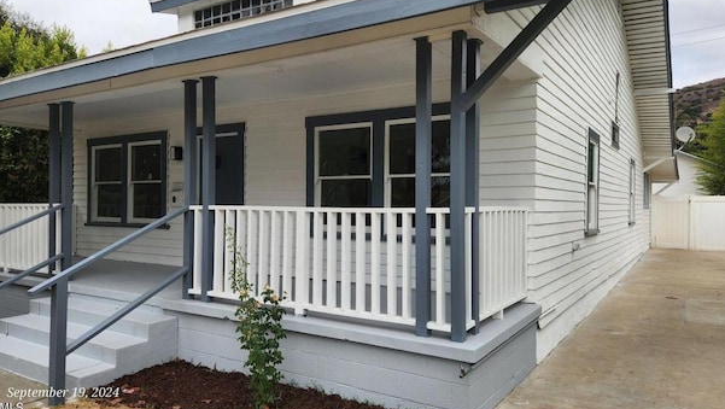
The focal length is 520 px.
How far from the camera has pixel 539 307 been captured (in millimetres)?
4798

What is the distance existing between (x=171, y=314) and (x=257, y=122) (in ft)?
9.46

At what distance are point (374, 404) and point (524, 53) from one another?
301 centimetres

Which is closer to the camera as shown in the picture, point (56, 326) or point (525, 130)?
point (56, 326)

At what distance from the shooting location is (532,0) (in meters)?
3.17

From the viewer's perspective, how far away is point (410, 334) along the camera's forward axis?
11.9 feet

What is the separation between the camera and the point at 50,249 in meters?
6.15

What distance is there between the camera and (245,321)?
12.3ft

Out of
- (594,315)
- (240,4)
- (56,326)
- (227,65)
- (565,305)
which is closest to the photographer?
(56,326)

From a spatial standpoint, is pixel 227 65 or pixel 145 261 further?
pixel 145 261

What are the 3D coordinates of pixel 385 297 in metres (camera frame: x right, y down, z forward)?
(0.22, 0.89, 5.02)

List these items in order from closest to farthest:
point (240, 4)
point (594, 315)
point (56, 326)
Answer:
point (56, 326) < point (594, 315) < point (240, 4)

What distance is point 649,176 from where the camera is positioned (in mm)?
16784

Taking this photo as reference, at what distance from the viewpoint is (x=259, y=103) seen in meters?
6.68

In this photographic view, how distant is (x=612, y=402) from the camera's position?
3958mm

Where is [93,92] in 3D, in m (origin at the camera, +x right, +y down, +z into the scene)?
(-2.81, -1.17, 5.50)

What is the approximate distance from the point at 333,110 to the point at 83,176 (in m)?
4.96

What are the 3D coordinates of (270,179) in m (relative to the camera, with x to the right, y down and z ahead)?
(-1.16, -0.32, 6.66)

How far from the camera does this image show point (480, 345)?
3.39 m

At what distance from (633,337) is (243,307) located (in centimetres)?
448

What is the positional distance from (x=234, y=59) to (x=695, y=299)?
777cm

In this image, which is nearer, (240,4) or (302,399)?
(302,399)

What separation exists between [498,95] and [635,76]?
25.8ft
